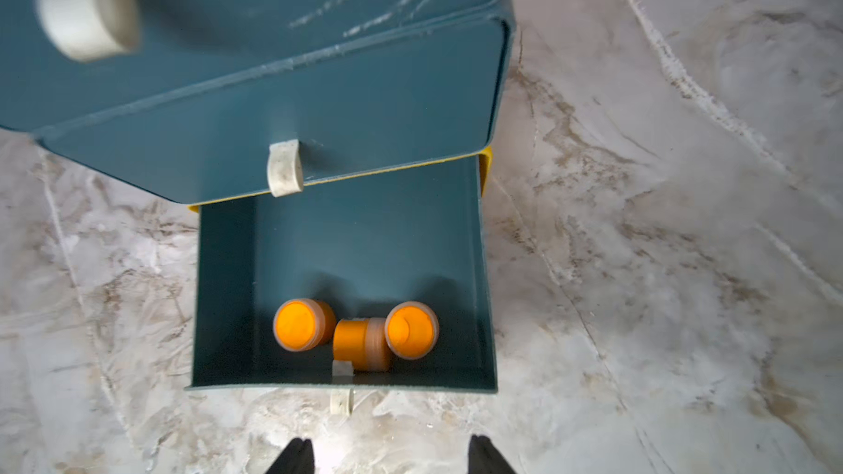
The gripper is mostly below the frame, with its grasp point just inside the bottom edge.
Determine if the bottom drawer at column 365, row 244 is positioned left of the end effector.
yes
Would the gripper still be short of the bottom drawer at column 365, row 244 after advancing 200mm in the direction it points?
no
